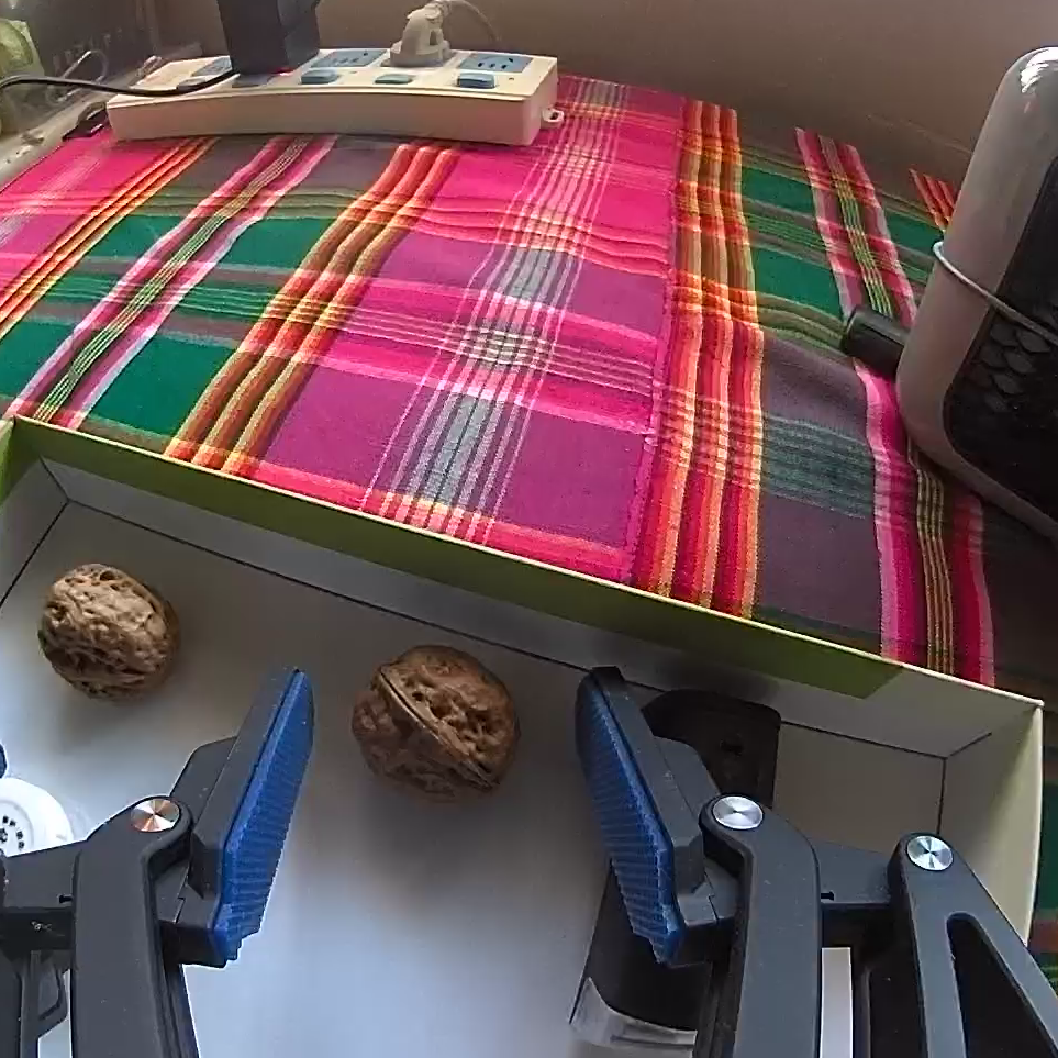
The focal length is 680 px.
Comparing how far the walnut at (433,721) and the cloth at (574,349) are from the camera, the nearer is the walnut.
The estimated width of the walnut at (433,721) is 2.8 cm.
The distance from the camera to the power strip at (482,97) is 26.3 cm.
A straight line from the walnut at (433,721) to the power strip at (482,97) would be 27.0 cm long.
